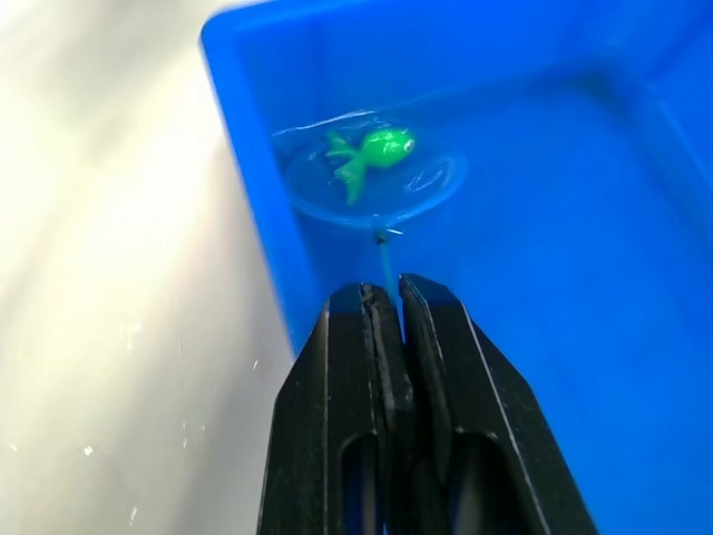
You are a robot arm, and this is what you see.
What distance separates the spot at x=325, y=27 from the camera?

About 14.6 centimeters.

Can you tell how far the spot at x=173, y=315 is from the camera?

About 19.3 centimeters.

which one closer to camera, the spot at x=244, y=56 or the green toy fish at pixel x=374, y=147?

The spot at x=244, y=56.

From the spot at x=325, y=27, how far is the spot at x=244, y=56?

About 2.9 centimeters.

